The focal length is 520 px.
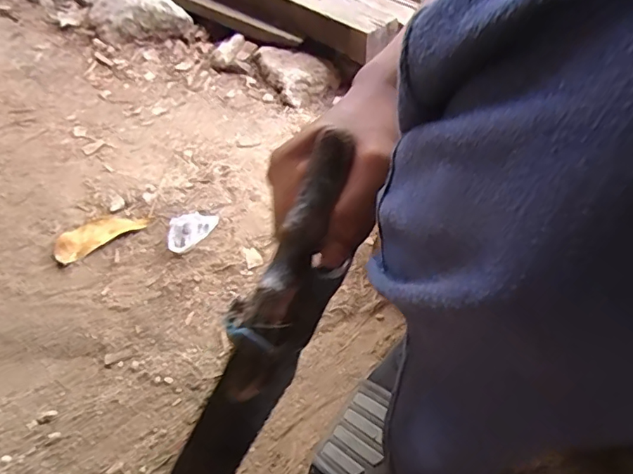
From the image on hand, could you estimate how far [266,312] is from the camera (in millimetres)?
246

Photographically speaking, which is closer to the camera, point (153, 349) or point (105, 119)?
point (153, 349)

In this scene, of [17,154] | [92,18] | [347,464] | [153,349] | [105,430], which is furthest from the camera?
[92,18]

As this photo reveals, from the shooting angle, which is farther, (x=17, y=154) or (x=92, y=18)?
(x=92, y=18)

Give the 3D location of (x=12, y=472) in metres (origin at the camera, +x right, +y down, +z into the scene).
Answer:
(-0.260, 0.201, 0.446)

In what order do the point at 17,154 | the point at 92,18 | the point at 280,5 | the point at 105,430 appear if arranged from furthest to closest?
the point at 92,18, the point at 280,5, the point at 17,154, the point at 105,430

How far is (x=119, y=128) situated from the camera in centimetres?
77.5

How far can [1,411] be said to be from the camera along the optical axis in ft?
1.601

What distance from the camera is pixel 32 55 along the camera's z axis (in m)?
0.903

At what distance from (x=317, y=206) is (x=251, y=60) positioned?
2.149 ft

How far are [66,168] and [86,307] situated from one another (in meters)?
0.239

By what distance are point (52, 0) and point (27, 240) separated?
0.586 meters

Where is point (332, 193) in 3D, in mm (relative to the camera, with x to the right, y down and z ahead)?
(8, -22, 264)

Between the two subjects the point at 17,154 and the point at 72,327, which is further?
the point at 17,154

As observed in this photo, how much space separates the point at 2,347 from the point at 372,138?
462 mm

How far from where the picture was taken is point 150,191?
0.662m

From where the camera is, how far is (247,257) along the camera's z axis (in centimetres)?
58.8

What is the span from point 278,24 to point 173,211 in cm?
38.4

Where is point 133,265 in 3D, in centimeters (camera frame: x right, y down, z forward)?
(-20.5, 3.3, 59.0)

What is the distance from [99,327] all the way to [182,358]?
0.324 ft

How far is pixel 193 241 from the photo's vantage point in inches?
23.42

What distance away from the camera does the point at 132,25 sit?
90.2cm

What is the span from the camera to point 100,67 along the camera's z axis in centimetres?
87.8
